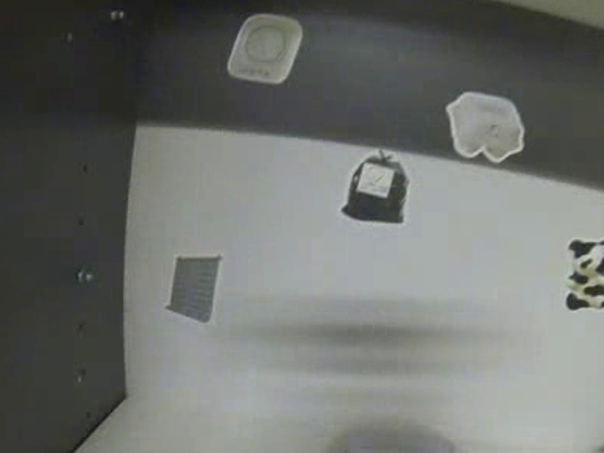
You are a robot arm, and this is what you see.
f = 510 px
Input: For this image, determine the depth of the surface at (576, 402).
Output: Its depth is about 10.3 inches.
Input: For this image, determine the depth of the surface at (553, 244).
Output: Its depth is about 9.7 inches.
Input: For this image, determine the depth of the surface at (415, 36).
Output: Its depth is about 9.4 inches.
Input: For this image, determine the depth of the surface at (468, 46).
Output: Its depth is about 9.3 inches.
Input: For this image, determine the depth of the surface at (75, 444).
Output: Its depth is about 8.9 inches.
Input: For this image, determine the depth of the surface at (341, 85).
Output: Its depth is about 9.8 inches.
